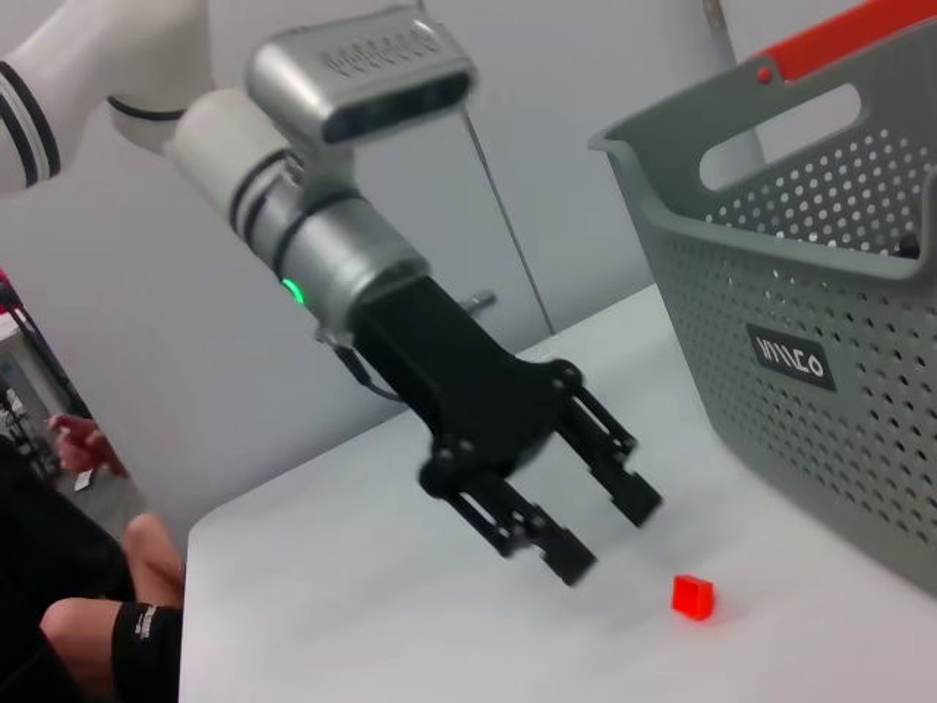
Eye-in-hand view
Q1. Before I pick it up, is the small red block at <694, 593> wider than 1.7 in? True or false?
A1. false

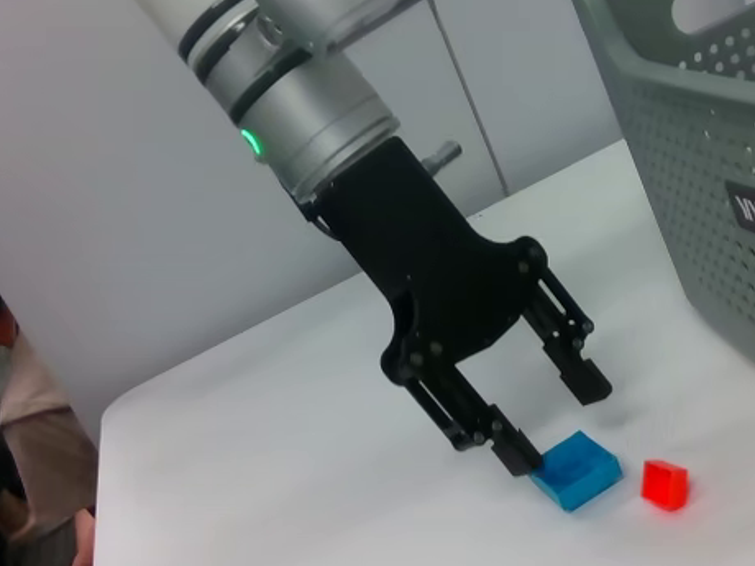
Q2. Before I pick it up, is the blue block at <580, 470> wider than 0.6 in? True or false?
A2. true

